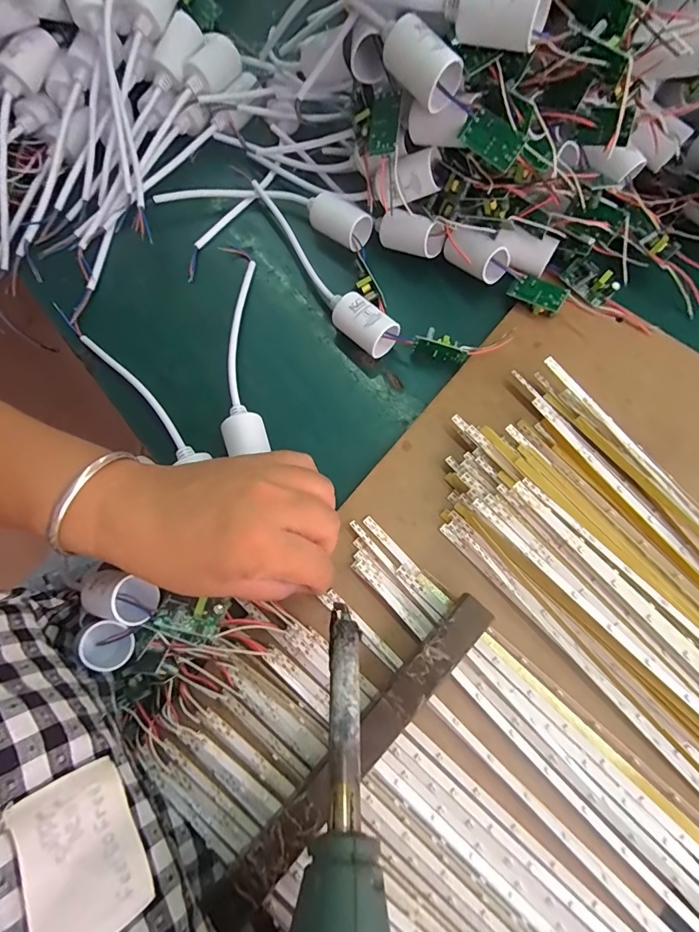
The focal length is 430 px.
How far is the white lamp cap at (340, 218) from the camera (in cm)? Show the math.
Edge pixels: (309, 202), (370, 238)
Real span ≈ 5.5 cm
Span in pixels = sqrt((370 - 309)^2 + (238 - 202)^2) = 71 px
Depth = focal length * real span / span in pixels = 430 * 5.5 / 71 = 33.3 cm
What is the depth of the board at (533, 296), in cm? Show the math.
Edge pixels: (514, 280), (560, 308)
Real span ≈ 4.0 cm
Span in pixels = sqrt((560 - 514)^2 + (308 - 280)^2) = 54 px
Depth = focal length * real span / span in pixels = 430 * 4.0 / 54 = 31.9 cm
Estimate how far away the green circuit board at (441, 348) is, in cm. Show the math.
Edge pixels: (414, 336), (466, 359)
Real span ≈ 4.1 cm
Span in pixels = sqrt((466 - 414)^2 + (359 - 336)^2) = 57 px
Depth = focal length * real span / span in pixels = 430 * 4.1 / 57 = 30.9 cm
